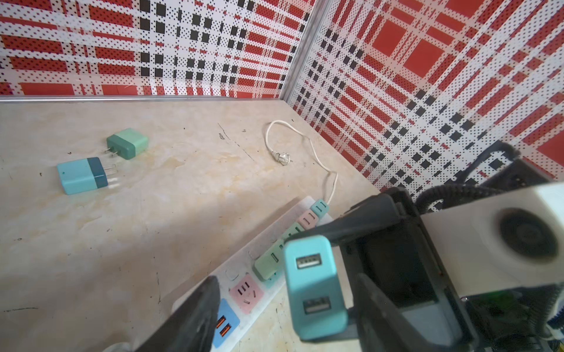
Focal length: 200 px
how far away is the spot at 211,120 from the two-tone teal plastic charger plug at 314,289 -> 513mm.
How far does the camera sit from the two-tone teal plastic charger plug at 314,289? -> 93mm.
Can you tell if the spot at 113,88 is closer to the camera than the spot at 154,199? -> No.
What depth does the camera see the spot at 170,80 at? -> 545mm.
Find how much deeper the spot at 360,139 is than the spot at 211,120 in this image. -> 193mm.
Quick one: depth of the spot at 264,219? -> 383mm.
